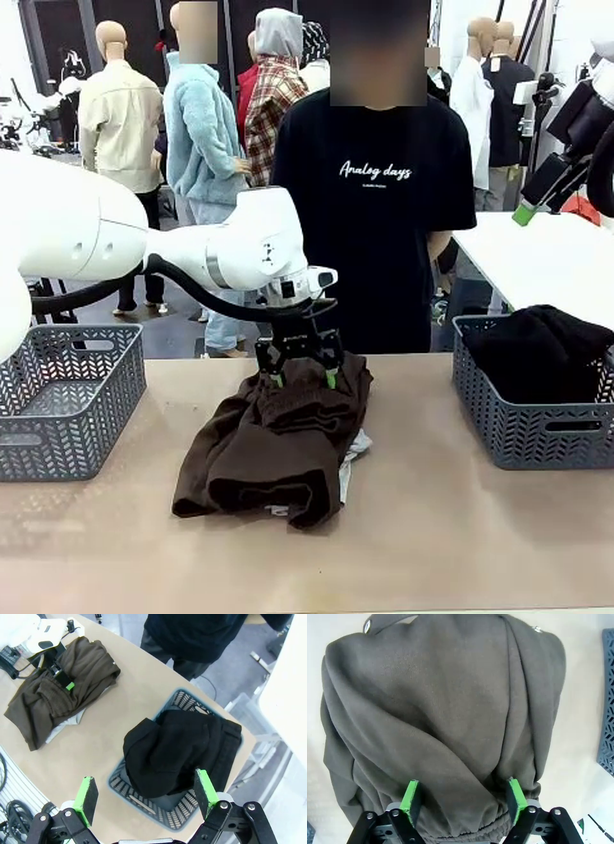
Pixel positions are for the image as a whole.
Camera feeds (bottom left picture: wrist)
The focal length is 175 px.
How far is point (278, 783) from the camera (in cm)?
139.3
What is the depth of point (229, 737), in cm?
37.8
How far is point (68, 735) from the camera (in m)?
0.508
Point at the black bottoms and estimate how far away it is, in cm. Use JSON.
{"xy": [177, 750], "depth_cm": 34.5}
